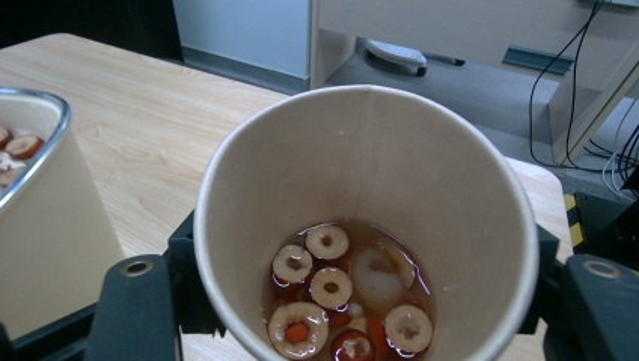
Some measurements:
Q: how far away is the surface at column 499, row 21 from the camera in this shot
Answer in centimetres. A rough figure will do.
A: 116
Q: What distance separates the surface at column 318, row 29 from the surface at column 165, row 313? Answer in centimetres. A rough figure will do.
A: 159
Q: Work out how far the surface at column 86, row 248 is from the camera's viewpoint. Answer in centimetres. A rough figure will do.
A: 18
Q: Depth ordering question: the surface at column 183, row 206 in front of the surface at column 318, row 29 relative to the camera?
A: Yes
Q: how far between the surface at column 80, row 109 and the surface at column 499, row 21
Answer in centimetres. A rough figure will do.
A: 129
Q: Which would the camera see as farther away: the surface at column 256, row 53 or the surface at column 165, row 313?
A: surface at column 256, row 53
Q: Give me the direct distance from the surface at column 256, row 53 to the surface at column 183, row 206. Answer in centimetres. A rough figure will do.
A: 152
